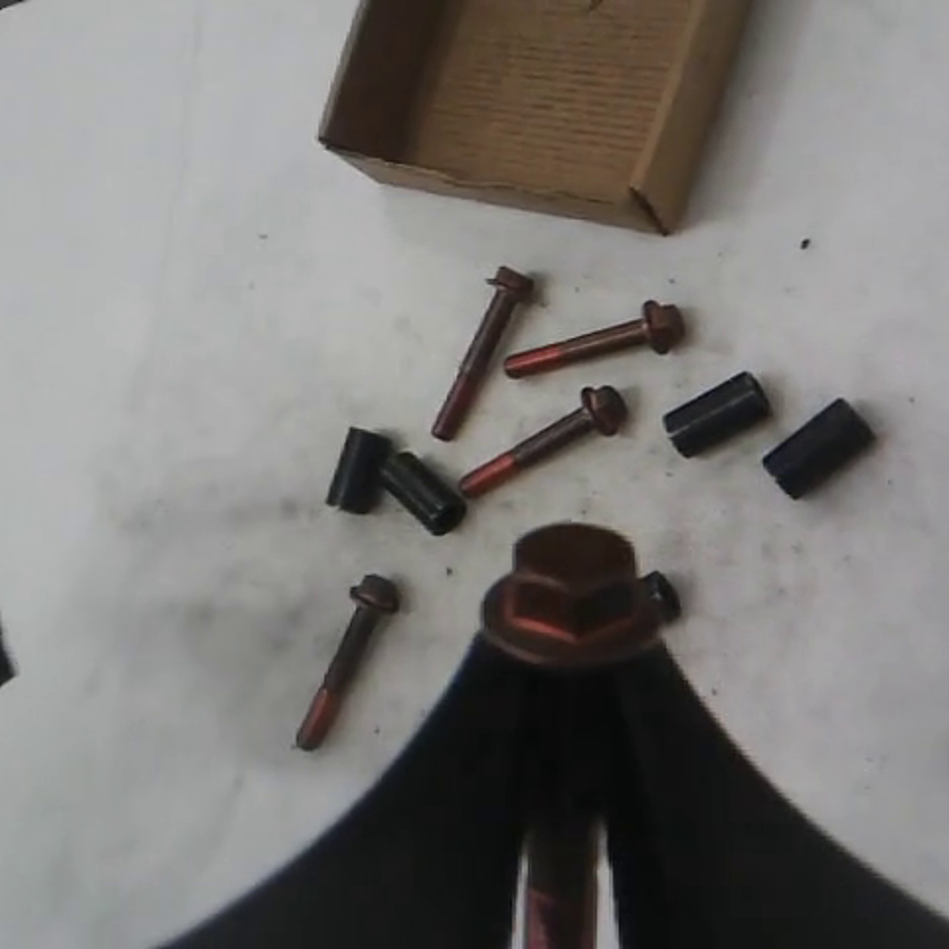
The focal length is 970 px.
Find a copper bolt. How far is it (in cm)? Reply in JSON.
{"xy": [513, 285], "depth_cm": 37.5}
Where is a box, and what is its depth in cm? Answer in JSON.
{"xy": [560, 107], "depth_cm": 39.6}
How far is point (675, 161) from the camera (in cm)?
34.3
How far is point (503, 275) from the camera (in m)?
0.377
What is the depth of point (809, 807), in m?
0.306
